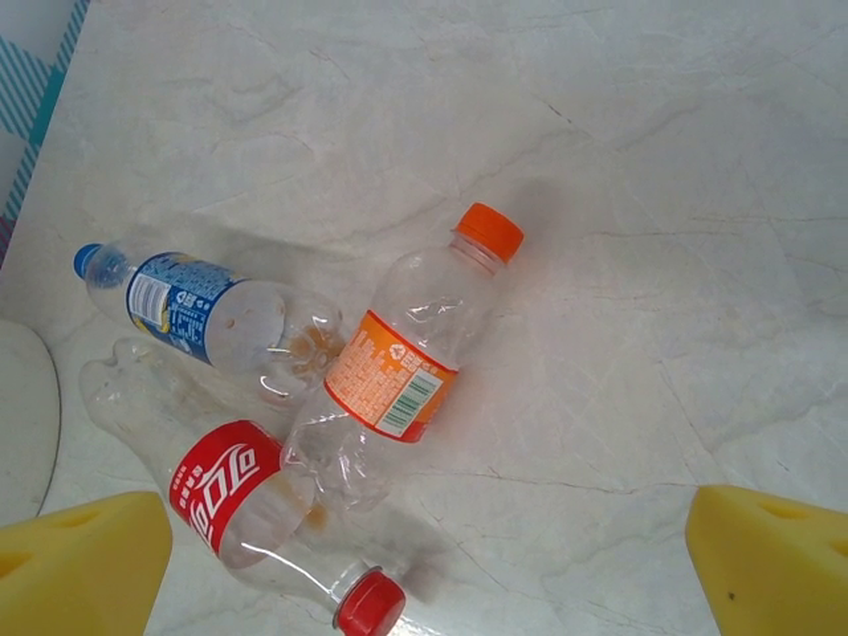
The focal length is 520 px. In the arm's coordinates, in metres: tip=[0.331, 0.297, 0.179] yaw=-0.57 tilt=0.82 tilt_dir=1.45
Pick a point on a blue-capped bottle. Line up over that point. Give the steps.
Blue-capped bottle: pixel (269, 334)
Where the gripper would land: (578, 479)
Error right in the image ≈ -0.137 m
Error up in the image ≈ 0.071 m
Image right, in the arm's axes = (cos(yaw), sin(yaw)) = (cos(-0.57), sin(-0.57)) = (0.842, -0.540)
Image up, in the arm's axes = (-sin(yaw), cos(yaw)) = (0.540, 0.842)
Move = error right · image right + error up · image up = -0.137 · (0.842, -0.540) + 0.071 · (0.540, 0.842) = (-0.077, 0.134) m
Target = tip + move = (0.331, 0.297) + (-0.077, 0.134) = (0.254, 0.431) m
Length of the move = √((-0.077)² + 0.134²) = 0.155 m
Lined up already (within 0.02 m)? 0.155 ≥ 0.02, so no
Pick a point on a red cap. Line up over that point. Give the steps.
Red cap: pixel (369, 612)
Where the gripper would land: (578, 479)
Error right in the image ≈ -0.086 m
Error up in the image ≈ -0.055 m
Image right, in the arm's axes = (cos(yaw), sin(yaw)) = (cos(-0.57), sin(-0.57)) = (0.842, -0.540)
Image up, in the arm's axes = (-sin(yaw), cos(yaw)) = (0.540, 0.842)
Move = error right · image right + error up · image up = -0.086 · (0.842, -0.540) + (-0.055) · (0.540, 0.842) = (-0.102, 0.000) m
Target = tip + move = (0.331, 0.297) + (-0.102, 0.000) = (0.229, 0.297) m
Length of the move = √((-0.102)² + 0.000²) = 0.102 m
Lined up already (within 0.02 m)? 0.102 ≥ 0.02, so no
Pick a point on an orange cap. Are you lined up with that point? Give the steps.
Orange cap: pixel (484, 224)
Where the gripper would land: (578, 479)
Error right in the image ≈ -0.025 m
Error up in the image ≈ 0.113 m
Image right, in the arm's axes = (cos(yaw), sin(yaw)) = (cos(-0.57), sin(-0.57)) = (0.842, -0.540)
Image up, in the arm's axes = (-sin(yaw), cos(yaw)) = (0.540, 0.842)
Move = error right · image right + error up · image up = -0.025 · (0.842, -0.540) + 0.113 · (0.540, 0.842) = (0.040, 0.109) m
Target = tip + move = (0.331, 0.297) + (0.040, 0.109) = (0.371, 0.406) m
Length of the move = √(0.040² + 0.109²) = 0.116 m
Lined up (within 0.02 m)? 0.116 ≥ 0.02, so no
